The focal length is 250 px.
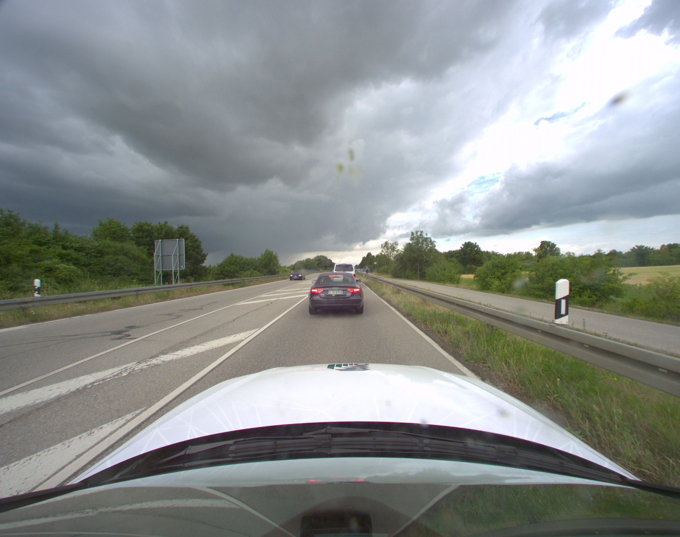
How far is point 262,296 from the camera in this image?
47.6 ft

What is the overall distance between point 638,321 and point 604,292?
4.51m

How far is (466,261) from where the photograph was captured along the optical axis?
6989cm

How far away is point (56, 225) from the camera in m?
20.4

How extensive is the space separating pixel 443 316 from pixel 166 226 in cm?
3558

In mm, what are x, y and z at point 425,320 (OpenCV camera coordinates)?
(2115, 1392, 6685)

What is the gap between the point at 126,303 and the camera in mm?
10902

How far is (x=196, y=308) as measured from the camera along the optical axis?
10287mm

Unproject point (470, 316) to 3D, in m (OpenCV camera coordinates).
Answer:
(2.64, 1.02, 5.36)

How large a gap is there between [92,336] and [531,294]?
1695 centimetres

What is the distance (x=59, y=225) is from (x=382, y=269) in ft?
148

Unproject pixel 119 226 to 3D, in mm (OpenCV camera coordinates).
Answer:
(-25146, -4476, 28428)

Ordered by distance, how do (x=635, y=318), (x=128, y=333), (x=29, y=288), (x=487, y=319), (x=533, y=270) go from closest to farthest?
(x=487, y=319) < (x=128, y=333) < (x=635, y=318) < (x=533, y=270) < (x=29, y=288)

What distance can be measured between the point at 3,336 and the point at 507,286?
1993 cm

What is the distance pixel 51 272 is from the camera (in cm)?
1655

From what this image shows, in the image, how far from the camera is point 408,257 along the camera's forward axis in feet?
99.9

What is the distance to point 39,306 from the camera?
8.28 m

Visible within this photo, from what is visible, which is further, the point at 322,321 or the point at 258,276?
the point at 258,276

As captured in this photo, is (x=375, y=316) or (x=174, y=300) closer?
(x=375, y=316)

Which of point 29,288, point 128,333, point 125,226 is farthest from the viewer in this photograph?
point 125,226

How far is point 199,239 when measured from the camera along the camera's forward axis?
32.9 m

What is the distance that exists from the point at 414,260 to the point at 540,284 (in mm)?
19833

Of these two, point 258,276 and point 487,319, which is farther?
point 258,276
